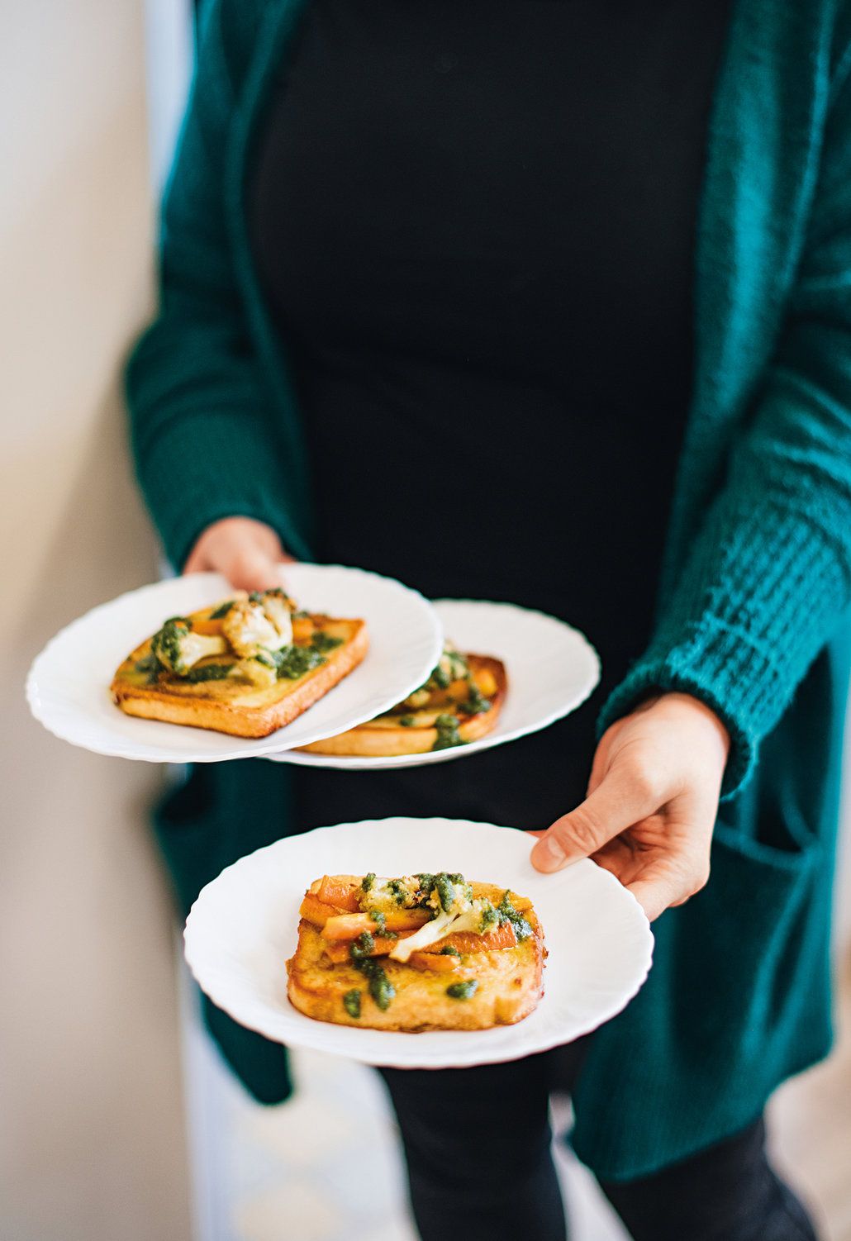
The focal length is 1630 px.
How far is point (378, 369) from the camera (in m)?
0.98
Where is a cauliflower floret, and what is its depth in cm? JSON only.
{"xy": [448, 926], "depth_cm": 69.2}
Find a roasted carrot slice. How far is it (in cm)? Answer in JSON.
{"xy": [366, 924], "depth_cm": 69.1}
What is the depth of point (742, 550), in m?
0.84
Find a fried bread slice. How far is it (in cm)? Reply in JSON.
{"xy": [418, 978], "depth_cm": 67.6}
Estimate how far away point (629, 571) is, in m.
0.96
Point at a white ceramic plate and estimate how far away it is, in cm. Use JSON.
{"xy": [479, 852], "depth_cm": 73.6}
